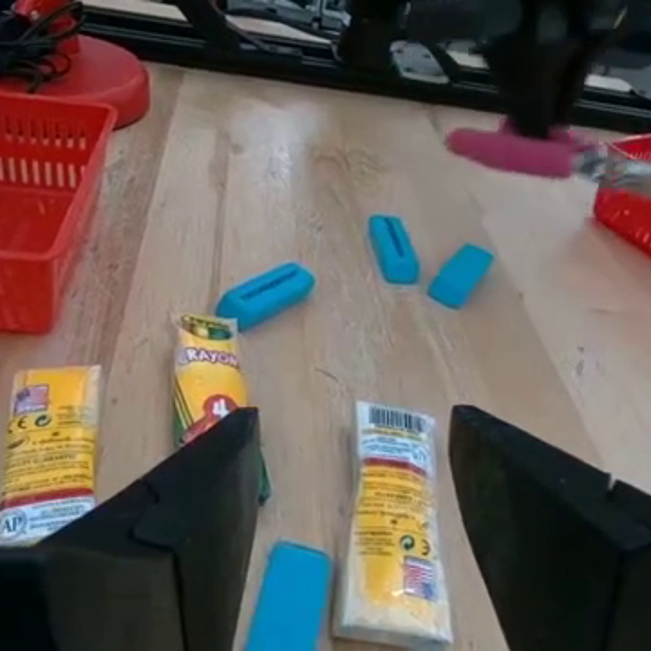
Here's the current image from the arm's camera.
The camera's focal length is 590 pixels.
Operator: how far to the light-blue block at [293, 597] from the fingertips
Roughly is fine.
Robot: 12 centimeters
Operator: How far ahead of the fingertips is the yellow packet at [395, 525], measured along the gripper's pointing direction? Roughly is fine.
Robot: 8 centimeters
Operator: What lateral and vertical jog brings the TCP onto the line toward the yellow packet at [395, 525]? Roughly is fine.
Robot: right by 2 centimeters, down by 9 centimeters
